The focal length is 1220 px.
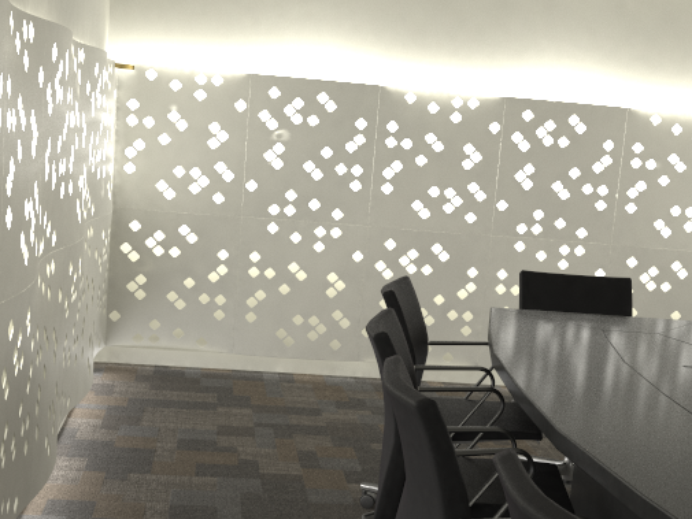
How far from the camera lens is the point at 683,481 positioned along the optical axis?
204 centimetres

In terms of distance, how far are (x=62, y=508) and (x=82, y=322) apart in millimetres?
1076

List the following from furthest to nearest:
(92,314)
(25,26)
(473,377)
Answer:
(473,377)
(92,314)
(25,26)

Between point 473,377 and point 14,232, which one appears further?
point 473,377

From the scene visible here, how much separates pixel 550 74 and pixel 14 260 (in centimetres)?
368

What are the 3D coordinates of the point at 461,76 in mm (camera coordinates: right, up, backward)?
(549, 869, -5876)

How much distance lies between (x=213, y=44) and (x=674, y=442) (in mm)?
3878

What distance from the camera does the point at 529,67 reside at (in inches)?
232

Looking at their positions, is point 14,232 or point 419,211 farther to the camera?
point 419,211

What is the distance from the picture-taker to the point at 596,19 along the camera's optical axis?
5914mm

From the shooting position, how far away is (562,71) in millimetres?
5925

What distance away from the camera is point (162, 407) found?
5.03 metres

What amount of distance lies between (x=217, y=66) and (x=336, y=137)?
65cm

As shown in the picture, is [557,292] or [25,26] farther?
[557,292]

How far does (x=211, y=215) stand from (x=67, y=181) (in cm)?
183

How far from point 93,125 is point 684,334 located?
7.44 feet

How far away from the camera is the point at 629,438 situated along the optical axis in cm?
232

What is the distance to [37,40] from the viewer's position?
10.3 ft

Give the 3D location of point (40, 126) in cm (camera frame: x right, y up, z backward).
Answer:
(-79, 34, -320)

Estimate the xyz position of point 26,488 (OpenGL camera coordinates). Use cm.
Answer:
(-87, -63, -330)

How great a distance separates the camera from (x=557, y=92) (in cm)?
593

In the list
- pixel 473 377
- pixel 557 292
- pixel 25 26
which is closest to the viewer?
pixel 25 26

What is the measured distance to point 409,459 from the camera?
224 cm
